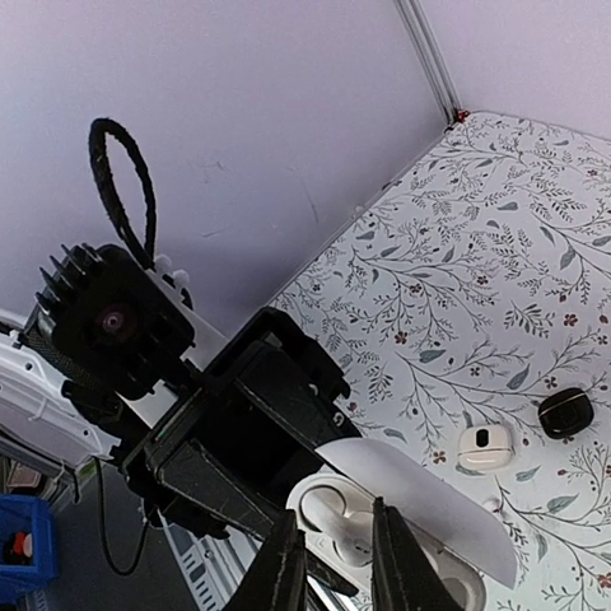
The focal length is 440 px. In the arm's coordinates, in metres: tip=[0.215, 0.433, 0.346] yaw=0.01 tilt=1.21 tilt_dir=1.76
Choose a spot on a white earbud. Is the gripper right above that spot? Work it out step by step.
White earbud: pixel (322, 503)
Where the gripper would land: (505, 579)
Error right in the picture: about -0.012 m
Error up in the picture: about 0.011 m
Picture right, in the arm's axes = (cos(yaw), sin(yaw)) = (cos(0.01), sin(0.01)) = (1.000, 0.010)
Picture up, in the arm's axes = (-sin(yaw), cos(yaw)) = (-0.010, 1.000)
Move = error right * picture right + error up * picture up = -0.012 * (1.000, 0.010) + 0.011 * (-0.010, 1.000) = (-0.012, 0.011) m
New position = tip + move = (0.215, 0.433) + (-0.012, 0.011) = (0.203, 0.444) m
Distance to move = sqrt((-0.012)^2 + 0.011^2) = 0.016 m
Lined up (within 0.02 m)? 0.016 < 0.02, so yes
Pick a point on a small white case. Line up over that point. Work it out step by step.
Small white case: pixel (486, 448)
Where the gripper would land: (505, 579)
Error right in the picture: about 0.005 m, after correcting for the viewing angle (in raw pixels, the point is left of the landing spot)
Error up in the picture: about 0.126 m
Picture right, in the arm's axes = (cos(yaw), sin(yaw)) = (cos(0.01), sin(0.01)) = (1.000, 0.010)
Picture up, in the arm's axes = (-sin(yaw), cos(yaw)) = (-0.010, 1.000)
Move = error right * picture right + error up * picture up = 0.005 * (1.000, 0.010) + 0.126 * (-0.010, 1.000) = (0.004, 0.126) m
New position = tip + move = (0.215, 0.433) + (0.004, 0.126) = (0.219, 0.559) m
Distance to move = sqrt(0.004^2 + 0.126^2) = 0.126 m
Lined up to begin with (within 0.02 m)? 0.126 >= 0.02, so no
